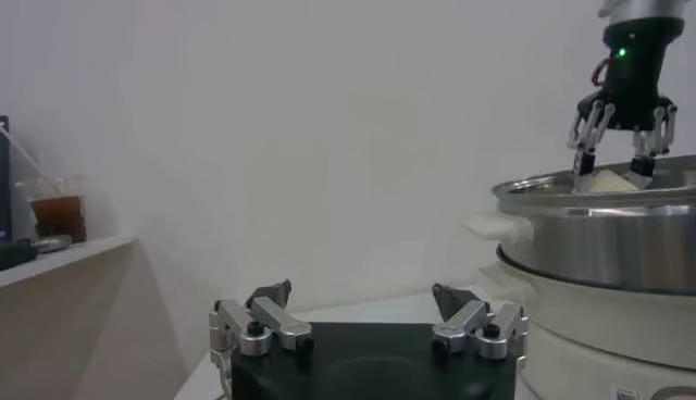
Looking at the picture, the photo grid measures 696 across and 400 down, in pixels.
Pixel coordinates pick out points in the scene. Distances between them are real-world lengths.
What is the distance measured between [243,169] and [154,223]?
0.690 ft

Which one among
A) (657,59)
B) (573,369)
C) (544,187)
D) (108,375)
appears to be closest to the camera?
(573,369)

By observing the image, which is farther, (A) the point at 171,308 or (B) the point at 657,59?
(A) the point at 171,308

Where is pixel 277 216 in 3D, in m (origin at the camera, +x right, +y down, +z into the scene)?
(-0.141, 0.030, 0.705)

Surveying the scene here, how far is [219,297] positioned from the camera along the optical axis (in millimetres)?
731

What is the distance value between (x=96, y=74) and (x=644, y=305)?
0.86 m

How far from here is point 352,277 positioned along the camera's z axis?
724 mm

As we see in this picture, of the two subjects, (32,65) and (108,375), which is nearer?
(32,65)

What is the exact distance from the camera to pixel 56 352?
0.75 meters

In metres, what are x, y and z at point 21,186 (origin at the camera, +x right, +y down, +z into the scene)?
(-0.593, -0.027, 0.639)

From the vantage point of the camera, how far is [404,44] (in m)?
0.66

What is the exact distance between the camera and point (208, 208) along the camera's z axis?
2.303 feet

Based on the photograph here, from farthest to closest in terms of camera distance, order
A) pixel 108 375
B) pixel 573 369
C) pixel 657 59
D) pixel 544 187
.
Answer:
pixel 108 375, pixel 544 187, pixel 657 59, pixel 573 369

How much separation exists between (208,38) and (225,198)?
0.975ft

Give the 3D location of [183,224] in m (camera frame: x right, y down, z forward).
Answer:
(-0.330, 0.045, 0.707)

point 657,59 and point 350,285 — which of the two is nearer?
point 657,59

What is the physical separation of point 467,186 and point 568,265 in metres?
0.41

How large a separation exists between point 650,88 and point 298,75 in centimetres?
51.8

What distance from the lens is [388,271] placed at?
72.2 centimetres

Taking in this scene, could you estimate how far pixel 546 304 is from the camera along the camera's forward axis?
1.056 feet

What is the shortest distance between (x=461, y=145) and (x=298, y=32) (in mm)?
371

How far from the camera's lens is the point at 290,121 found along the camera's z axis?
67.7cm

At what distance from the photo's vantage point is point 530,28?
2.173 ft
